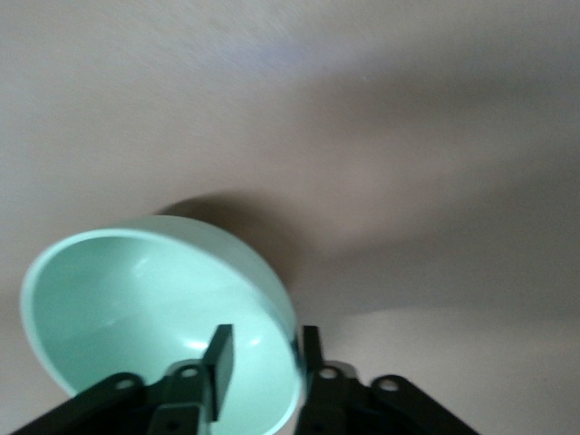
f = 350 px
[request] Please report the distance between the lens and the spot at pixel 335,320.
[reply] 7.9 in
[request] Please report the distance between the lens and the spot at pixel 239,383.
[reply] 7.5 in
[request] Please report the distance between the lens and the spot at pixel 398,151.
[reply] 6.2 in
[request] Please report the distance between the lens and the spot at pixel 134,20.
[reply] 6.0 in
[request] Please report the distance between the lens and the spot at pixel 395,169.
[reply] 6.3 in
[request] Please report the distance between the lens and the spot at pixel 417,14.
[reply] 5.3 in
